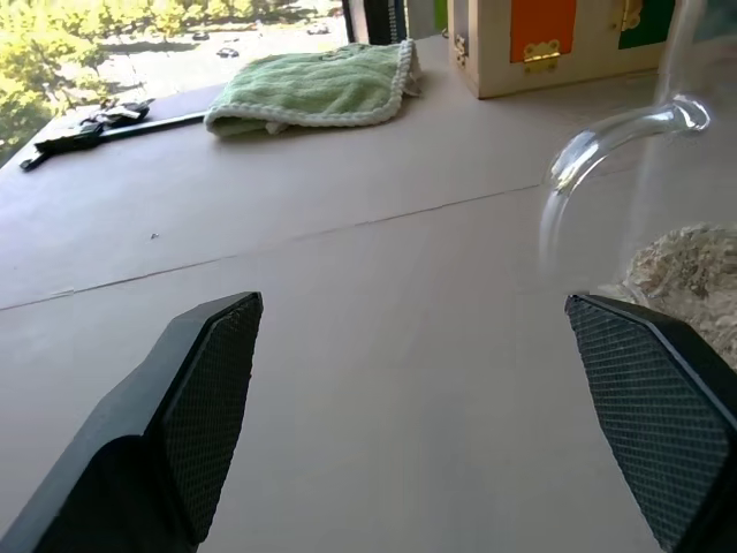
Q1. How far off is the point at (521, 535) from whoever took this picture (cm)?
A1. 12.6 cm.

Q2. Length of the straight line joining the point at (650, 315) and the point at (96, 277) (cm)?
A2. 28.0 cm.

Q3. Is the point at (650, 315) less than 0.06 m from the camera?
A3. No.

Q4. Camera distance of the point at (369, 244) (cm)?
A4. 24.2 cm.

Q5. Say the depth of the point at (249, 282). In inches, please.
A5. 9.2 in.

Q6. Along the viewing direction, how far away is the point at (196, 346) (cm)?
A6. 7.1 cm.

